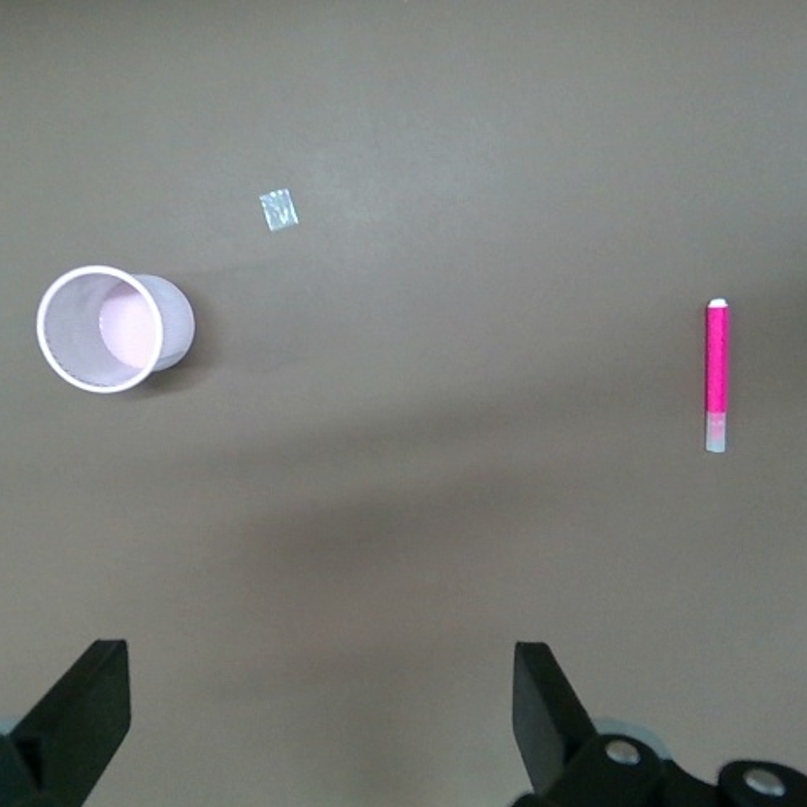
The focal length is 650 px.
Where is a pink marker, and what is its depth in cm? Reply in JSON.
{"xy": [717, 310], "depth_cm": 54.3}
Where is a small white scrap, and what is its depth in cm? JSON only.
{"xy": [279, 210], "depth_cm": 53.7}
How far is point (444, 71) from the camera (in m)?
0.516
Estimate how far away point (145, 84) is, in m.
0.519
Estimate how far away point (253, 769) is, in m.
0.634
